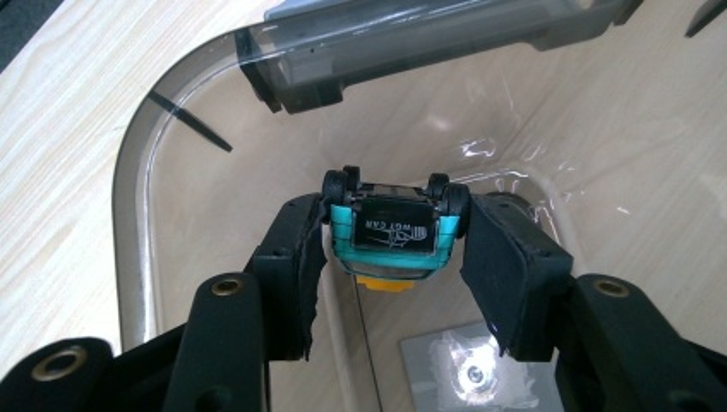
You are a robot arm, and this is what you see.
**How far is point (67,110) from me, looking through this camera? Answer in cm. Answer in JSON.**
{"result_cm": 24.0}

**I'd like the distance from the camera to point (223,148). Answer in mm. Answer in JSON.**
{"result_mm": 103}

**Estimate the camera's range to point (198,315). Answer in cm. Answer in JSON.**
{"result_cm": 6.2}

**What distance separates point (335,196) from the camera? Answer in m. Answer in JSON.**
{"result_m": 0.109}

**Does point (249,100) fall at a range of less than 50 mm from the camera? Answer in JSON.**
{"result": false}

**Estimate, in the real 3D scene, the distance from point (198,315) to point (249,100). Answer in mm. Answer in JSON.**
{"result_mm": 57}

